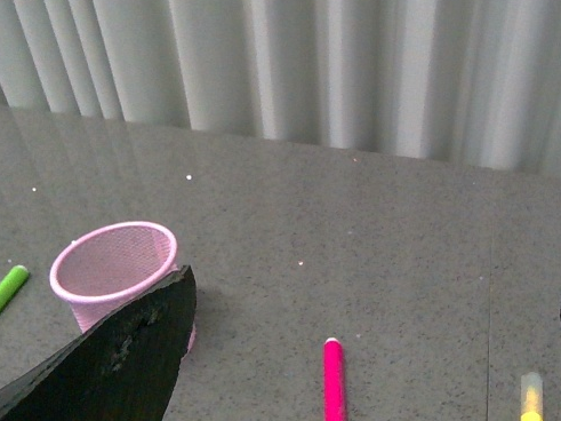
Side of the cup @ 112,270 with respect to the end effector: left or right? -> Left
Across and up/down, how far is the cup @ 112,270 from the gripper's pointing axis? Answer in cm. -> 20.4cm left, 18.2cm down
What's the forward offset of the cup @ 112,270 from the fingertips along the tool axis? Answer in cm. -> 22.1cm
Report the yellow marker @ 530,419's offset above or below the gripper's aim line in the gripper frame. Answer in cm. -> 23.3cm down
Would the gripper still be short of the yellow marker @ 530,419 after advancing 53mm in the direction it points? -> Yes
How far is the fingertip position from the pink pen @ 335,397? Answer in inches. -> 10.8in
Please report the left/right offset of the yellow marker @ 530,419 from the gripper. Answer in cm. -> 12.6cm right
